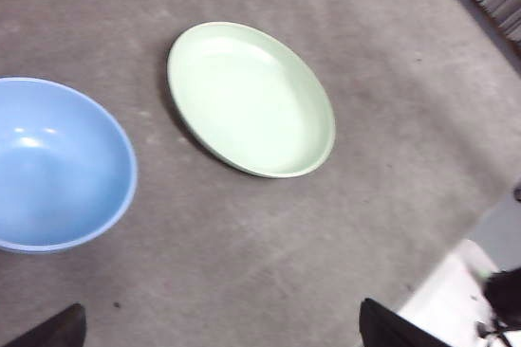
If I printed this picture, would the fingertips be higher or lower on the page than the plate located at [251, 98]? Lower.
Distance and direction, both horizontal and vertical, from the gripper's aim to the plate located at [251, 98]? Right 29 millimeters / up 19 millimeters.
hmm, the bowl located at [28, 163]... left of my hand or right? Left.
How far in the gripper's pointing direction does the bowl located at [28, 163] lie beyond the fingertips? 226 millimeters.
